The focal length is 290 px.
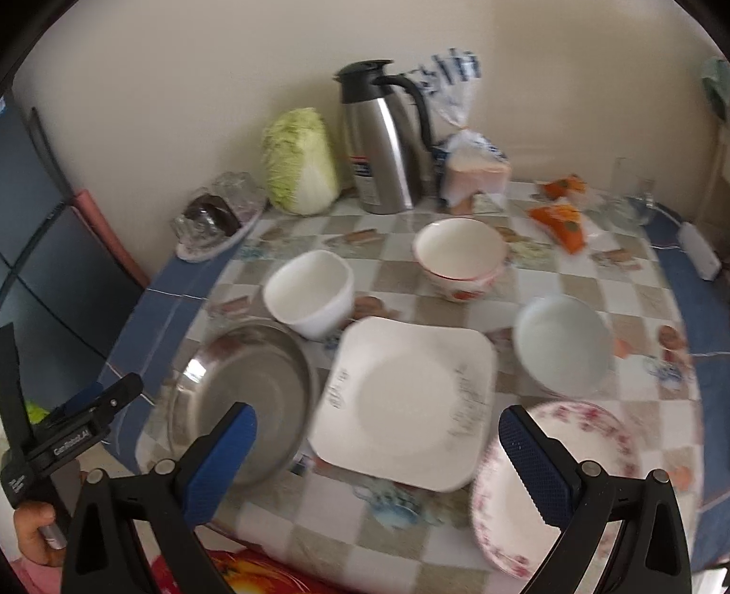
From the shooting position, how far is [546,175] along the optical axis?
483 millimetres

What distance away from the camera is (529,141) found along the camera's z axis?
44.6 centimetres

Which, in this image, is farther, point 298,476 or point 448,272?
point 448,272

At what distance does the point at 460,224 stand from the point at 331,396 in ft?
0.886

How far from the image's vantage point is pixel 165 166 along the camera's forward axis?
71.6 cm

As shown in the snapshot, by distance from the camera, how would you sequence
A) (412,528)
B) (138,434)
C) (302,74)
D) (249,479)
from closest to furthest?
(412,528)
(249,479)
(138,434)
(302,74)

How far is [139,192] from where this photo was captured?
831 mm

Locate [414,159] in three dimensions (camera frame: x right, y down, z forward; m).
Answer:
(0.083, -0.241, 0.465)

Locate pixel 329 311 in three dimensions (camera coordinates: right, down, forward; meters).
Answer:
(-0.040, 0.016, 0.328)

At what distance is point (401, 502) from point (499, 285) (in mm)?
289

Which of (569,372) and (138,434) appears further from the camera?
(138,434)

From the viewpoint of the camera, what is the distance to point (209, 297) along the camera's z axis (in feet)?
1.630

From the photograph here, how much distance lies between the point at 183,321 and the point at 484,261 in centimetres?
52.2

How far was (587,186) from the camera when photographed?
1.308 ft

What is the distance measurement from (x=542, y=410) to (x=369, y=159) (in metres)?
0.429

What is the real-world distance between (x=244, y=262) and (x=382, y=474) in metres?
0.457

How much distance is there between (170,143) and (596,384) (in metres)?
1.069

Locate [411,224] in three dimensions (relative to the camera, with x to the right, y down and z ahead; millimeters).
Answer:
(78, -124, 480)

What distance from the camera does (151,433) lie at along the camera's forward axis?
33.4cm

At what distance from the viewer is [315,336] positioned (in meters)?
0.358

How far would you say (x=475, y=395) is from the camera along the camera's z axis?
262 millimetres

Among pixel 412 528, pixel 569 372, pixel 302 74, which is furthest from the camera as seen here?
pixel 302 74

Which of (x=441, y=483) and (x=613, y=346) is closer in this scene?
(x=441, y=483)
